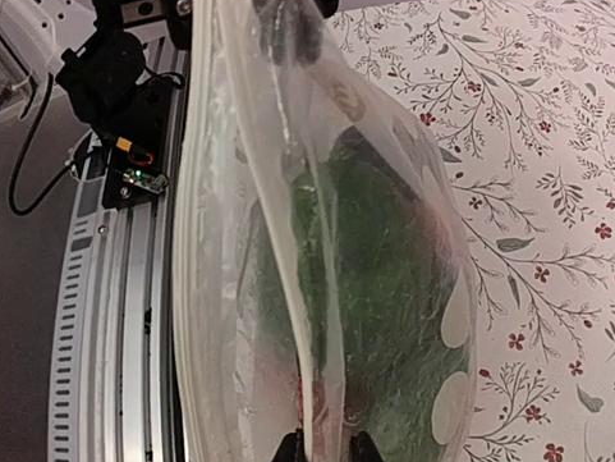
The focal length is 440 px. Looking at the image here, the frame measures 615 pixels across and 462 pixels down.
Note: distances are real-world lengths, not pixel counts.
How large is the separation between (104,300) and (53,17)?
274 millimetres

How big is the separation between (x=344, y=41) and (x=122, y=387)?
0.460 m

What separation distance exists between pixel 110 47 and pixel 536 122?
1.421ft

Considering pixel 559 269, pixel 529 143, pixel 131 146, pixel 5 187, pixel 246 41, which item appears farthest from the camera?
pixel 5 187

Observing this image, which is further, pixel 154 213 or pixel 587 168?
pixel 154 213

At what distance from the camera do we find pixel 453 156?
395 millimetres

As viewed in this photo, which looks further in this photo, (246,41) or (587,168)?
(587,168)

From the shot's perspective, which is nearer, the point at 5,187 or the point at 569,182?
the point at 569,182

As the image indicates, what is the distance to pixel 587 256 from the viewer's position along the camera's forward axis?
319 mm

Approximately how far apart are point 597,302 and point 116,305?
1.397 ft

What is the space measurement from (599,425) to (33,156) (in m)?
0.709

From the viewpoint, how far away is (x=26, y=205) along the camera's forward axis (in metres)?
0.482

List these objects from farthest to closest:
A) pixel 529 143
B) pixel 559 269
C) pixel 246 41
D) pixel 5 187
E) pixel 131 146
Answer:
pixel 5 187, pixel 131 146, pixel 529 143, pixel 559 269, pixel 246 41

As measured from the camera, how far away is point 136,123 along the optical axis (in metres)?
0.436

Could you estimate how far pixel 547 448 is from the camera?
25.6 cm

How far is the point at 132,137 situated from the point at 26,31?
163mm

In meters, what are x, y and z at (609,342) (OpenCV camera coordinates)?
(0.239, 0.089, 0.281)

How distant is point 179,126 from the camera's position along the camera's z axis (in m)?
0.488

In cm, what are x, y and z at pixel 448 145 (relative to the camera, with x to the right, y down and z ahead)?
(13.6, -8.3, 40.3)

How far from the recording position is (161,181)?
43.8 centimetres

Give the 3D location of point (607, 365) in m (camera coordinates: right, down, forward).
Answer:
(0.233, 0.106, 0.273)

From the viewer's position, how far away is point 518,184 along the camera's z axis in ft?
1.203

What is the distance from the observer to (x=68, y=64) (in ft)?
1.123
